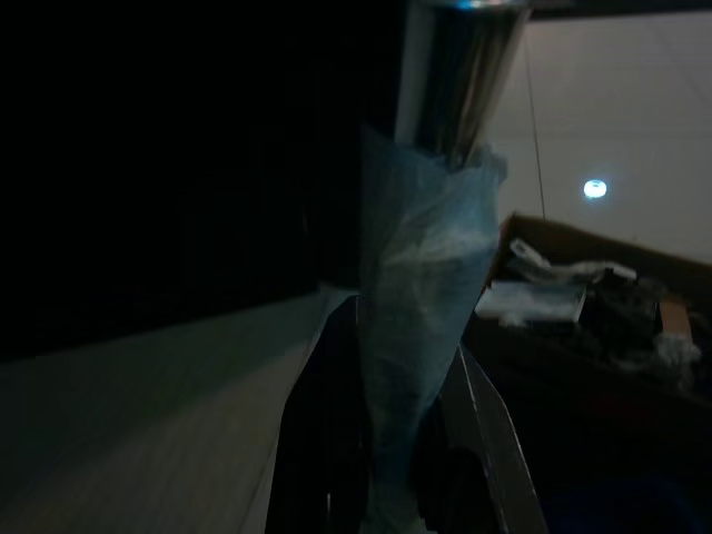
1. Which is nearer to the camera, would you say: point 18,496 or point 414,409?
point 414,409
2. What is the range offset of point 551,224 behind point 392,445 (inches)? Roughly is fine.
30
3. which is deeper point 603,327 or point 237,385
point 237,385
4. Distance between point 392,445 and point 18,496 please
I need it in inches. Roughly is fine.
41
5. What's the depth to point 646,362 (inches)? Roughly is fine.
27
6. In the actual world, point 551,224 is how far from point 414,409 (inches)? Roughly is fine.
34
